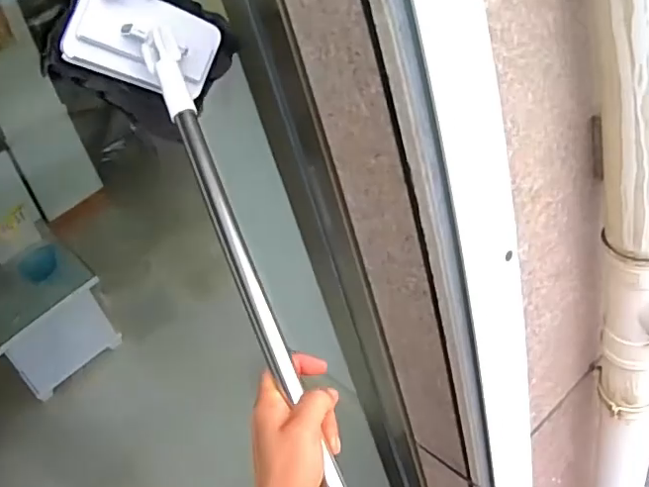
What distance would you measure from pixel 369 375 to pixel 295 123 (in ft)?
1.446

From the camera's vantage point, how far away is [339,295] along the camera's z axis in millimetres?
875

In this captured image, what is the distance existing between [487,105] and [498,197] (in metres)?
0.101

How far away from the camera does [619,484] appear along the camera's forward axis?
3.253ft

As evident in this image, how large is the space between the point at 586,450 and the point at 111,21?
109.9cm

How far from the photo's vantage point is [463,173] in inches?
21.65

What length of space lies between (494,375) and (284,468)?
1.252ft

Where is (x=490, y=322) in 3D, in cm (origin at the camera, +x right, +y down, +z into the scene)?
(18.2, 8.5, 64.8)

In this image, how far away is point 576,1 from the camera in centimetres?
63.9

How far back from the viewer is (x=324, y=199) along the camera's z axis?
0.757 metres

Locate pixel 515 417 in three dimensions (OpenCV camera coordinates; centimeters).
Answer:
(25.6, 22.9, 76.3)

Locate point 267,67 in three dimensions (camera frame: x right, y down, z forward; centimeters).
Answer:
(-6.7, -20.4, 68.5)

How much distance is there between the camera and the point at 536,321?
80.0cm

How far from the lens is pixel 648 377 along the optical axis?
0.827 meters

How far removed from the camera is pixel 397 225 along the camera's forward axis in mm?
649

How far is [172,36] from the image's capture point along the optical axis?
0.536 meters
